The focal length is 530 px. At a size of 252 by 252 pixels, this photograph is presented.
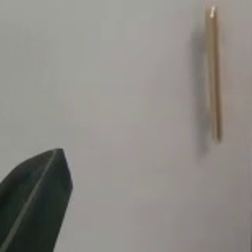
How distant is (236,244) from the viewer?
0.653 metres

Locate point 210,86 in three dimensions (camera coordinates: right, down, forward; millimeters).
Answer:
(76, -36, 472)

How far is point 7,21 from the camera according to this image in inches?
20.06

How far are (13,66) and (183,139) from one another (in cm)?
18.0

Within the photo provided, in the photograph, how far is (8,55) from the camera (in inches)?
20.95

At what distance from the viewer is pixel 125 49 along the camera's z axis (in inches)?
19.82

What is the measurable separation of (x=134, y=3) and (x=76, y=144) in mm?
181

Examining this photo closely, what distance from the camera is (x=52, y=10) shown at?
49.3 centimetres

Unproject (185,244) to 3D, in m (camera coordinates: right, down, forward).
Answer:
(0.076, 0.153, 0.669)

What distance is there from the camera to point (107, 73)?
0.524 metres

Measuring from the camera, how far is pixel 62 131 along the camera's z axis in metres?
0.580

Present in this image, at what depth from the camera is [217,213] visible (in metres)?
0.624

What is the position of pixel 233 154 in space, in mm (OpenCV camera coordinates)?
(116, 30, 561)

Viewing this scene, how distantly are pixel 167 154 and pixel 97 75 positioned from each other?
0.117 metres

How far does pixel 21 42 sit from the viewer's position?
0.520 metres
